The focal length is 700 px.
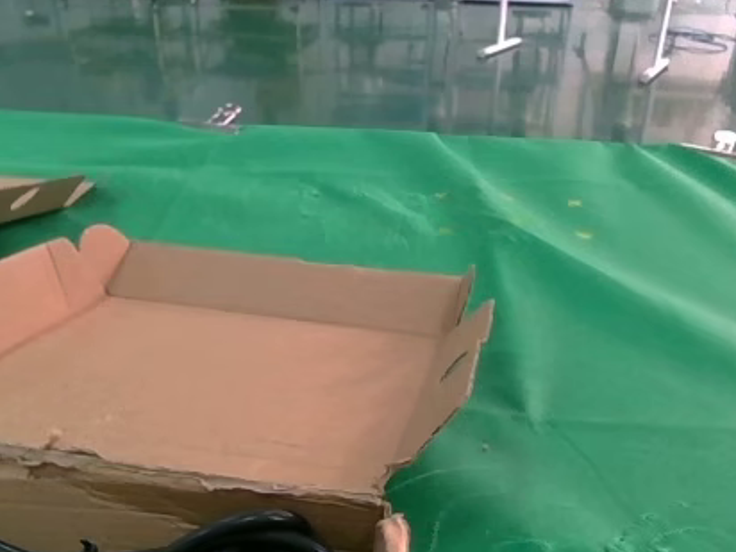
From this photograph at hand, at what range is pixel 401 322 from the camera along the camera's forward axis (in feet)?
1.417

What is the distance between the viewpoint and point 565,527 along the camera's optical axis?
0.984ft

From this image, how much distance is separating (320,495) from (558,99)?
300.3 centimetres

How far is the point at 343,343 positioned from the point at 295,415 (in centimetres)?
8.6

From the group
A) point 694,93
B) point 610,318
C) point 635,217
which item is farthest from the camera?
point 694,93

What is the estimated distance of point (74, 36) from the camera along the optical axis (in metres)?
3.967

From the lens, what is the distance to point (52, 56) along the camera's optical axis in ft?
11.974

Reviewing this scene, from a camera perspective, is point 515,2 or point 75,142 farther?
point 515,2

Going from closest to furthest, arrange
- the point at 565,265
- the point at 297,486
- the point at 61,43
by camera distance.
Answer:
the point at 297,486 → the point at 565,265 → the point at 61,43

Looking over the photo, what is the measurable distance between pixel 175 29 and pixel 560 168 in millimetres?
3884

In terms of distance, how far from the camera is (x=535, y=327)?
1.418 feet

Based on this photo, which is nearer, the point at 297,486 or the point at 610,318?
the point at 297,486

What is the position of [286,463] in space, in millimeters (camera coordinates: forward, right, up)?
(290, -34, -78)

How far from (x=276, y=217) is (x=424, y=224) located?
0.392 feet

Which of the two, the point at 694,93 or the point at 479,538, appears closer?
the point at 479,538

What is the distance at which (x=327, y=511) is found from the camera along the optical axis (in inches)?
10.28

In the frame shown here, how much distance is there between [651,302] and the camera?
0.454 meters

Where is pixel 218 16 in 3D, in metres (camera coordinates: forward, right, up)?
(4.304, -0.902, 1.569)

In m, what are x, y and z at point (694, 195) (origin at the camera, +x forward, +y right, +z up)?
(0.592, 0.279, 0.069)

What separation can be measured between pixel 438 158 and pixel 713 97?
2.865 meters

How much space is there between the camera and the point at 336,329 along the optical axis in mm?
430

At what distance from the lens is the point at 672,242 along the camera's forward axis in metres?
0.526

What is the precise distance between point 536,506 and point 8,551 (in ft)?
0.715
